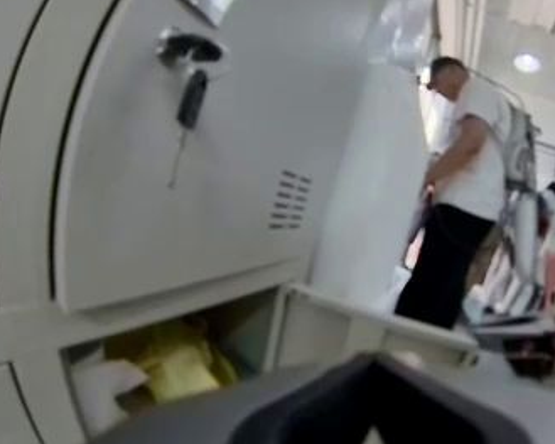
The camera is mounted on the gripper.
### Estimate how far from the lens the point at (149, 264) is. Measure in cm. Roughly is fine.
16 centimeters

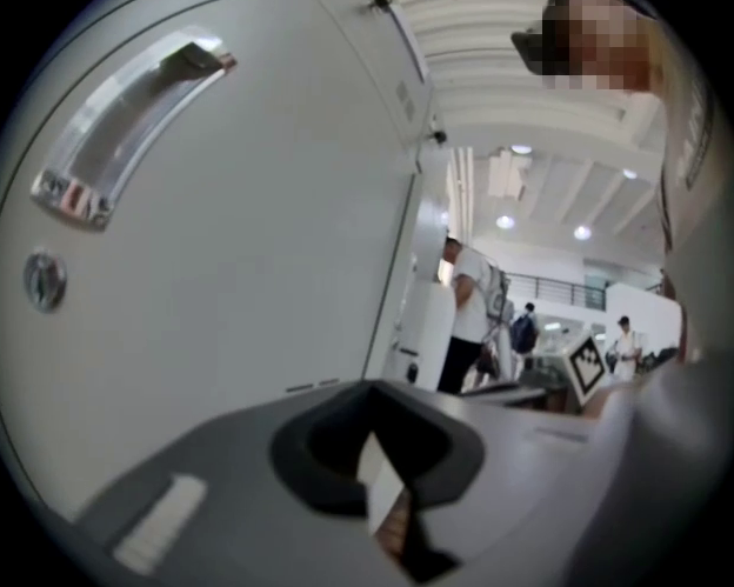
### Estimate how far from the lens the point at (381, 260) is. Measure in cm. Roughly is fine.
21 centimeters

